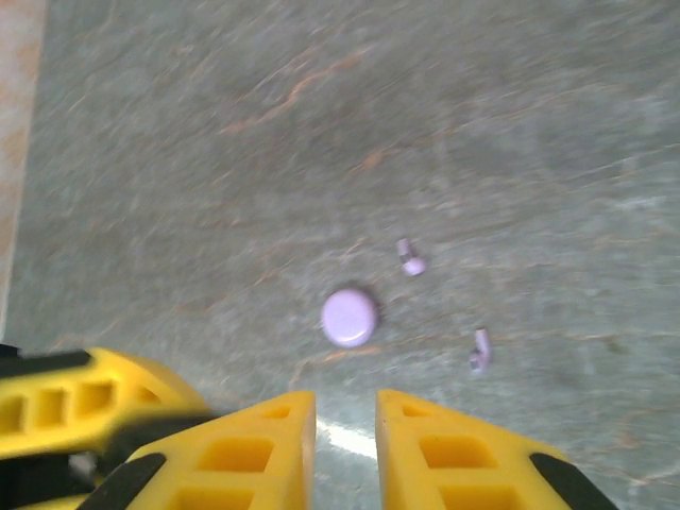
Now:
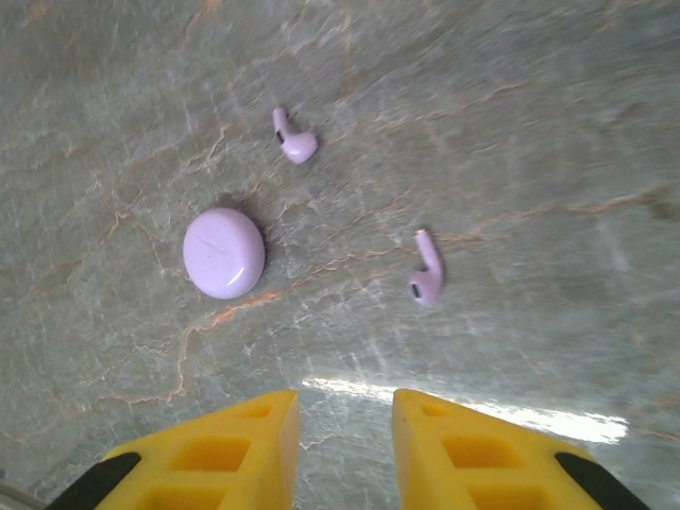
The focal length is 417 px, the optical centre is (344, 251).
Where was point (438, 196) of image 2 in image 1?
[493, 312]
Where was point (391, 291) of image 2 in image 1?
[455, 361]
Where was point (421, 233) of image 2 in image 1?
[480, 331]
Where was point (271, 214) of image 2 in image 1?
[384, 299]
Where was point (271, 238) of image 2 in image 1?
[381, 314]
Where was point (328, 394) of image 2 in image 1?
hidden
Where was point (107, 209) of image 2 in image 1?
[257, 267]
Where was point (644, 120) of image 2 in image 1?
[609, 299]
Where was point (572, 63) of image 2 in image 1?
[577, 260]
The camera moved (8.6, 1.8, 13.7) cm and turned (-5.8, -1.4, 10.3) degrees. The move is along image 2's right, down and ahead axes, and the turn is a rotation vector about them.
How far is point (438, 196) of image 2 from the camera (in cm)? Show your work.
In image 1: (493, 312)
Lens distortion: small
With the camera's turn undone = (493, 312) rotated by (5.8, 1.4, -10.3) degrees = (508, 241)
Shift in x = 508 − 438 = 70 px
Pixels from centre = 508 − 344 = 164 px
Depth = (focal length × move right − pixels from centre × move ahead) ÷ shift = (417 × 8.6 − 164 × 13.7) ÷ 70 = (3586.2 − 2246.8) ÷ 70 = 1339.4 ÷ 70 = 19.1 cm
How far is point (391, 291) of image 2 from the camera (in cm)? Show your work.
In image 1: (455, 361)
Lens distortion: small
With the camera's turn undone = (455, 361) rotated by (5.8, 1.4, -10.3) degrees = (478, 296)
Shift in x = 478 − 391 = 87 px
Pixels from centre = 478 − 344 = 134 px
Depth = (focal length × move right − pixels from centre × move ahead) ÷ shift = (417 × 8.6 − 134 × 13.7) ÷ 87 = (3586.2 − 1835.8) ÷ 87 = 1750.4 ÷ 87 = 20.1 cm
